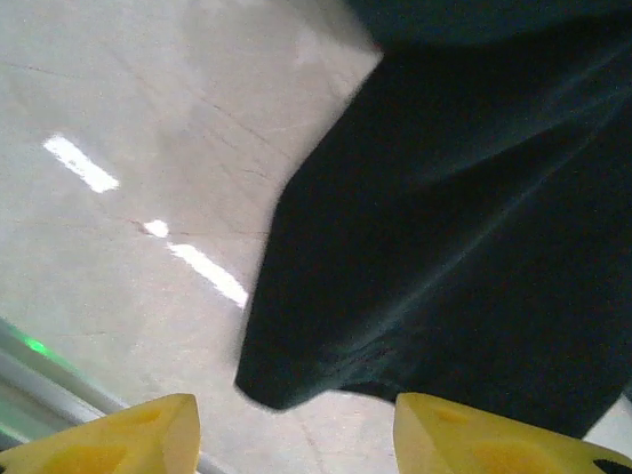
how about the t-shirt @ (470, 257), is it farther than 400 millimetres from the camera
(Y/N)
N
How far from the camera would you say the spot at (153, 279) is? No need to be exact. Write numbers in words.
One hundred forty millimetres
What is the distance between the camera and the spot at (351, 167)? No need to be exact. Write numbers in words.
One hundred thirty-four millimetres
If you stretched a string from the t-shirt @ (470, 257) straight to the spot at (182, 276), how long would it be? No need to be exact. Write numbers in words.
Ninety-seven millimetres
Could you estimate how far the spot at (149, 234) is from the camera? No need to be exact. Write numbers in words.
One hundred thirty-four millimetres
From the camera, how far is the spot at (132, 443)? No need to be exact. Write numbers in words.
Sixty-seven millimetres
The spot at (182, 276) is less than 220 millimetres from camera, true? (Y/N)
Y
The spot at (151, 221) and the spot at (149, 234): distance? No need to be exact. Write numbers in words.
Five millimetres
